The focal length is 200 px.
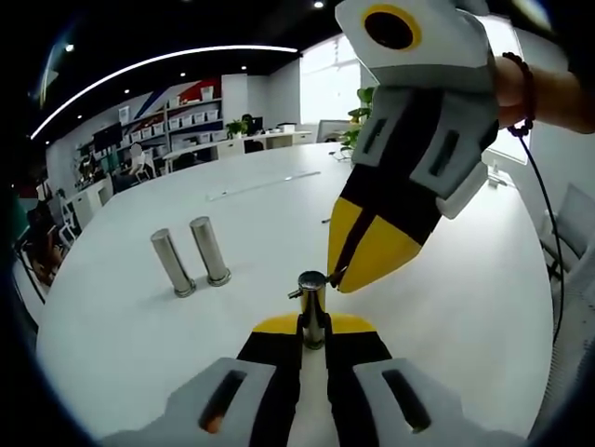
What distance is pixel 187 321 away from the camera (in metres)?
0.130

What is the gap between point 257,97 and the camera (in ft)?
15.542

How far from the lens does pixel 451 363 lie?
8.7 cm

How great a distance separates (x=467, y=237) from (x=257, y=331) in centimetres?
30.1

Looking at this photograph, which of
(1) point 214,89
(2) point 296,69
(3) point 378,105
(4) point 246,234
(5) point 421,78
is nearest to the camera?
(5) point 421,78

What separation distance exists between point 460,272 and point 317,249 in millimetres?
171

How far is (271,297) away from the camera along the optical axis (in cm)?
16.1

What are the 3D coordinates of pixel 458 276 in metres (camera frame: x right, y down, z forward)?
(0.163, 0.054, 0.164)

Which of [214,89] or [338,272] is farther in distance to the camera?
[214,89]

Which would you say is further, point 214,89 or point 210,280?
point 214,89

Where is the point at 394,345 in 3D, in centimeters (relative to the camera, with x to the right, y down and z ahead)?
(6.2, 8.6, 11.3)

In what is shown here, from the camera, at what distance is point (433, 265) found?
18.4 cm

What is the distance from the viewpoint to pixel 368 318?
138 mm

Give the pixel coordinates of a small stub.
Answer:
[293,293]

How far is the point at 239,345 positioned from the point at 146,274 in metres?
0.162

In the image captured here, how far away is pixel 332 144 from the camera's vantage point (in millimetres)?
1148

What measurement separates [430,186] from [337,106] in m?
3.755

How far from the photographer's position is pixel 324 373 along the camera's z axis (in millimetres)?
100
